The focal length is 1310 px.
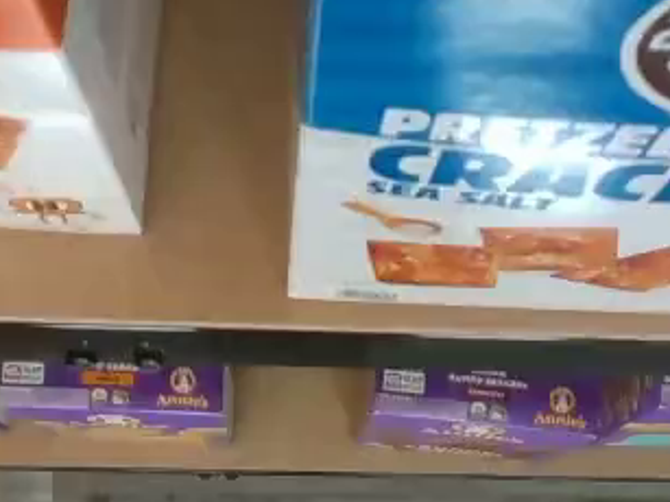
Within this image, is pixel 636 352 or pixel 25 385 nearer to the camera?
pixel 636 352

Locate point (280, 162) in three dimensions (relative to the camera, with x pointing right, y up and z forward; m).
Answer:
(-0.015, 0.023, 0.353)

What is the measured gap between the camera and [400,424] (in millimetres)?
841

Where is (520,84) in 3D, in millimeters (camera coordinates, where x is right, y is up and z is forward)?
(27, 24, 196)

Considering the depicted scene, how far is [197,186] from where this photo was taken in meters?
0.351

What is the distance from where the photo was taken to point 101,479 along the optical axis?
1.043 m

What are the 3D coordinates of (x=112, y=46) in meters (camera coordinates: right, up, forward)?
(-0.046, 0.042, 0.274)

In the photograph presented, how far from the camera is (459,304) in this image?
34.1 cm

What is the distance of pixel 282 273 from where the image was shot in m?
0.348

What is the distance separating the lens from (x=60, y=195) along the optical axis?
310mm

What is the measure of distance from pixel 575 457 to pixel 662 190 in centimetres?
80.6

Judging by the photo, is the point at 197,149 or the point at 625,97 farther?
the point at 197,149

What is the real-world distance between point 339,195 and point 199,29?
124 millimetres

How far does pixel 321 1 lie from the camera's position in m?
0.173

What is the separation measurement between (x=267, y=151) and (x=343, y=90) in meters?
0.154

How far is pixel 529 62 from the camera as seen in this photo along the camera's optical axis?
18.8 cm

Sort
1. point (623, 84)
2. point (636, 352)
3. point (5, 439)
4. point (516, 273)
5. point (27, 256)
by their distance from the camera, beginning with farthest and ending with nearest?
1. point (5, 439)
2. point (636, 352)
3. point (27, 256)
4. point (516, 273)
5. point (623, 84)

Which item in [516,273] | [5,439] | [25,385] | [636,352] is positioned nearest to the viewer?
[516,273]

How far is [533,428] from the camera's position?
31.46 inches

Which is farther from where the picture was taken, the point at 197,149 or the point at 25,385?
the point at 25,385

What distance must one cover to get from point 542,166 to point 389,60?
5.1 cm

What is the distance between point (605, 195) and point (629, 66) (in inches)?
2.34

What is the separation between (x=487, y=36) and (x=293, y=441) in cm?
82.4
